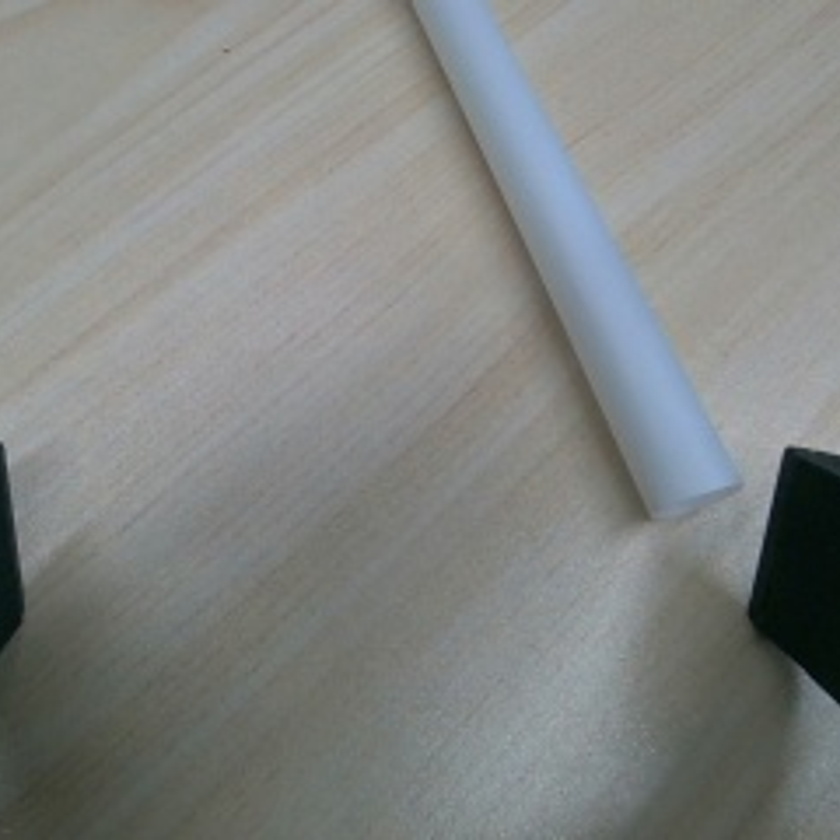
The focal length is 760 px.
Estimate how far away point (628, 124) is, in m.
0.140
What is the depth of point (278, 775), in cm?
9.2
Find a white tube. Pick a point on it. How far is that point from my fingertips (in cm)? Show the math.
Where the fingertips would meet: at (383, 470), depth ≈ 11.4 cm
White tube: at (677, 456), depth ≈ 10.0 cm
Ahead = object depth − fingertip depth = 10.0 − 11.4 = -1.4 cm
Right of the fingertips ≈ 3.8 cm
Down from the fingertips ≈ -0.3 cm
Straight-line distance = √(ahead² + right² + down²) = √((-1.4)² + 3.8² + (-0.3)²) = 4.1 cm
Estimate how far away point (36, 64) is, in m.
0.146
